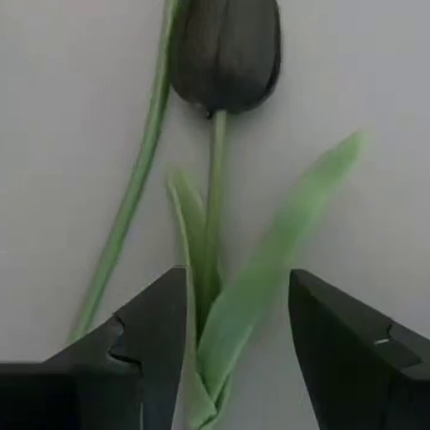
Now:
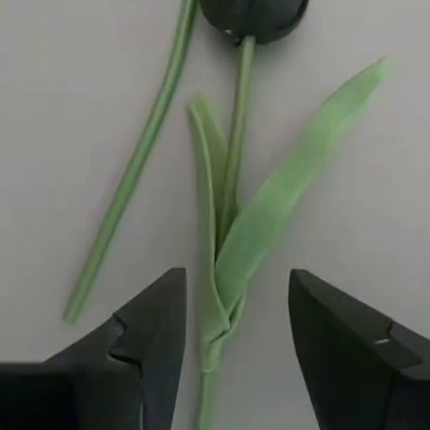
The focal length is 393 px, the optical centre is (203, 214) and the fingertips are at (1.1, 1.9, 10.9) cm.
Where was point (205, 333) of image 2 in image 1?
[192, 420]
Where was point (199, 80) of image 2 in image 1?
[173, 151]
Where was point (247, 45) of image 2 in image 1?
[219, 118]
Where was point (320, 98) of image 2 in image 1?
[299, 167]
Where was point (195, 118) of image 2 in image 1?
[173, 195]
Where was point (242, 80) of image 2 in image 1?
[217, 153]
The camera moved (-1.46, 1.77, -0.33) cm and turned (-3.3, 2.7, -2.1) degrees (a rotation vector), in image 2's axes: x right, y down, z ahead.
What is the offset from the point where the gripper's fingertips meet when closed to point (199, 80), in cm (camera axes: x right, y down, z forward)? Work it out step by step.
Match in image 1: (173, 151)
Lens distortion: small
Corrected for the turn = (173, 151) rotated by (3.3, -2.7, 2.1) degrees = (157, 126)
Disparity in y = 126 − 80 = 46 px
Pixels from centre = 126 − 214 = -88 px
Depth = (focal length × move down − pixels from centre × move ahead) / disparity = (393 × 1.77 − (-88) × (-0.33)) / 46 = (695.61 − 29.04) / 46 = 666.57 / 46 = 14.5 cm
Right of the camera = (x − centre x) × depth / focal length = (199 − 203) × 14.5 / 393 = -0.1 cm
Down from the camera = (y − centre y) × depth / focal length = (80 − 214) × 14.5 / 393 = -4.9 cm
From the fingertips = (right, down, depth) − fingertips = (-0.1, -4.9, 14.5) − (1.1, 1.9, 10.9) = (-1.2, -6.8, 3.6) cm
Is that point where the fingertips would close? no
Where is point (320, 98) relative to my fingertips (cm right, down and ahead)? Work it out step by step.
Match in image 1: (299, 167)
Lens distortion: small
Corrected for the turn = (299, 167) rotated by (3.3, -2.7, 2.1) degrees = (282, 148)
Disparity in y = 148 − 98 = 50 px
Pixels from centre = 148 − 214 = -66 px
Depth = (focal length × move down − pixels from centre × move ahead) / disparity = (393 × 1.77 − (-66) × (-0.33)) / 50 = (695.61 − 21.78) / 50 = 673.83 / 50 = 13.5 cm
Right of the camera = (x − centre x) × depth / focal length = (320 − 203) × 13.5 / 393 = 4.0 cm
Down from the camera = (y − centre y) × depth / focal length = (98 − 214) × 13.5 / 393 = -4.0 cm
From the fingertips = (right, down, depth) − fingertips = (4.0, -4.0, 13.5) − (1.1, 1.9, 10.9) = (2.9, -5.9, 2.6) cm
Is that point where the fingertips would close? no
